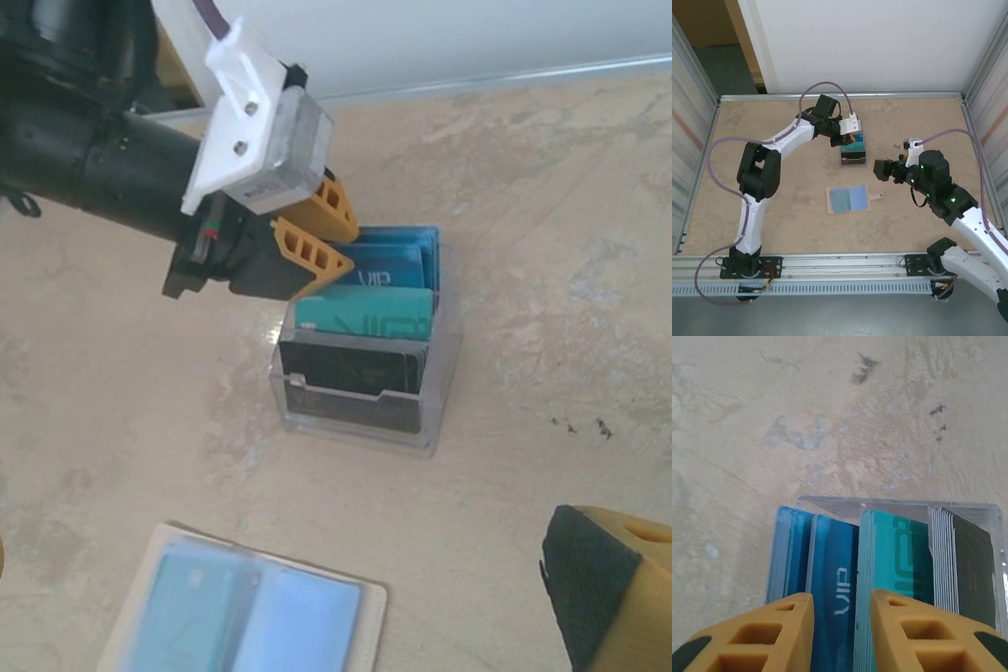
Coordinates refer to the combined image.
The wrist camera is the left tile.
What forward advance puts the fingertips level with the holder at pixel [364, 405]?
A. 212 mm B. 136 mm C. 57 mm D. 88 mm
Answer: A
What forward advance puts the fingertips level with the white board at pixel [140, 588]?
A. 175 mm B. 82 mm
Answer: A
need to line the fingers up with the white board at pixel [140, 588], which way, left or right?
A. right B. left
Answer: B
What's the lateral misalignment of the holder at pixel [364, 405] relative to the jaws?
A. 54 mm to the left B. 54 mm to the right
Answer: B
